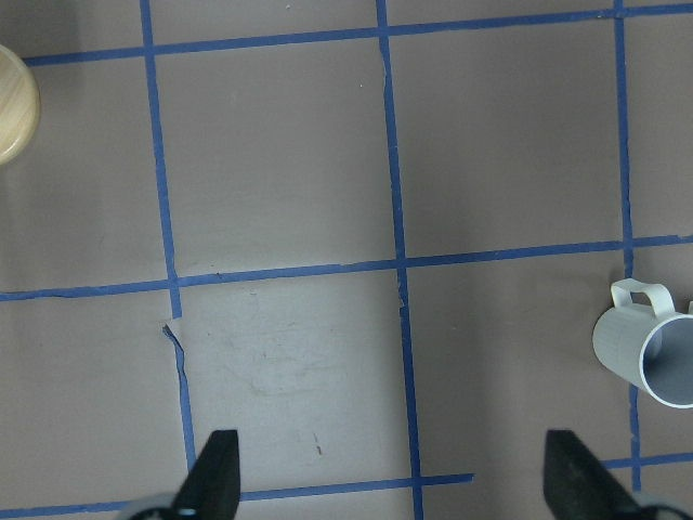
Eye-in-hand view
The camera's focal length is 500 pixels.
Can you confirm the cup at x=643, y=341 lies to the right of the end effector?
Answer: Yes.
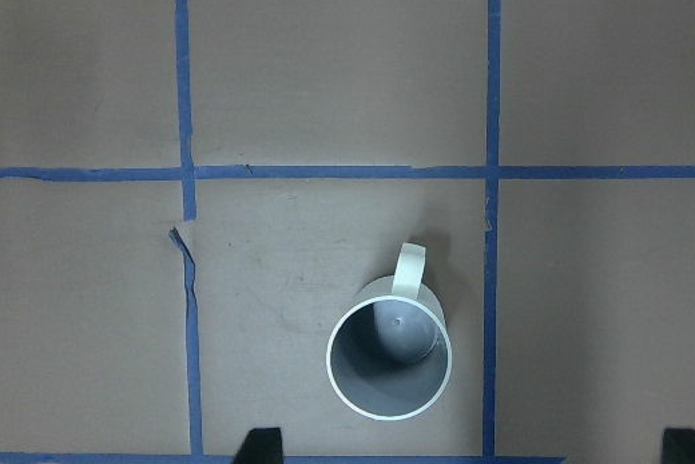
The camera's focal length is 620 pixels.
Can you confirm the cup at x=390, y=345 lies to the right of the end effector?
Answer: No.
